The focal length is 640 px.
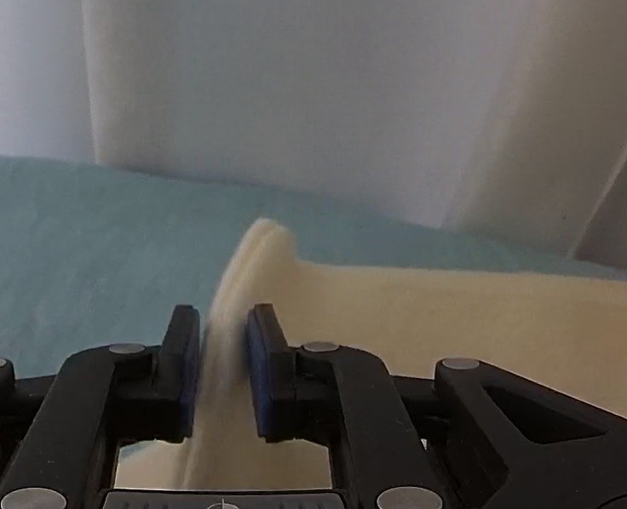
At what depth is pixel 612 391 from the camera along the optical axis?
19.3cm

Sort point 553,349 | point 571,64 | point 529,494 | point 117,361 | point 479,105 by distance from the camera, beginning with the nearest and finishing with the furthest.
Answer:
point 529,494 < point 117,361 < point 553,349 < point 571,64 < point 479,105

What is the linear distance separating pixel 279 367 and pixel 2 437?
0.048 meters

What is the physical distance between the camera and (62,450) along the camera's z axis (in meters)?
0.071

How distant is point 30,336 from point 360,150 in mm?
160

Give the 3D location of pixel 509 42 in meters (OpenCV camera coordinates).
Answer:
(0.079, -0.080, 0.234)

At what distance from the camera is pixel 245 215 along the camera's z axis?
0.264 meters

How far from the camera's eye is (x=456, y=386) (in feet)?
0.312

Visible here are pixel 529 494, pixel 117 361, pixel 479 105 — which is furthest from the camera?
pixel 479 105

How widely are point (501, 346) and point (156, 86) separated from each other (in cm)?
17.3

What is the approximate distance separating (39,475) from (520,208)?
25.3cm

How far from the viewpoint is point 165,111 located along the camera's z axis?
0.266 meters

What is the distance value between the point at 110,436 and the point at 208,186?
0.667 feet

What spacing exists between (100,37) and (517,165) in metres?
0.186

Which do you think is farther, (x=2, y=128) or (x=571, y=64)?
(x=2, y=128)

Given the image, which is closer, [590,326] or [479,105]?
[590,326]

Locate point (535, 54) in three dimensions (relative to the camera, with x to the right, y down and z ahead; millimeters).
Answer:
(87, -73, 227)

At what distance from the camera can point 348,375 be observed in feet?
0.325

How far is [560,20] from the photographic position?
0.214m

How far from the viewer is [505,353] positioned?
0.191 metres

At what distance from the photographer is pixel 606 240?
31.8 centimetres

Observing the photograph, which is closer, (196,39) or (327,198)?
(196,39)

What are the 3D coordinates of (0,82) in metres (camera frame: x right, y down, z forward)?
(-0.146, -0.079, 0.265)
